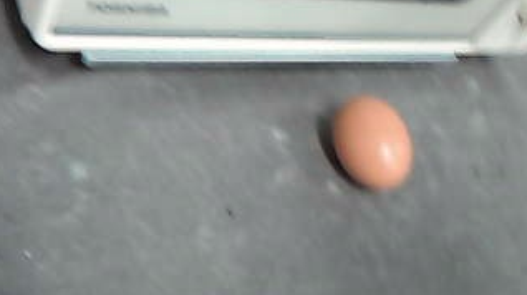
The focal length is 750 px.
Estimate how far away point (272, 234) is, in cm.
40.7
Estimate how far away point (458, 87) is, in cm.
55.5
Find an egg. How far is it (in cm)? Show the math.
Position in the image: (372, 138)
Edges: (356, 97), (387, 189)
Size in the image = √((387 - 356)² + (189 - 97)²) = 97 px
Real size ≈ 6.1 cm
Depth = focal length × real size / size in the image = 750 × 6.1 / 97 = 47.2 cm
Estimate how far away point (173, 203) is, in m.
0.389
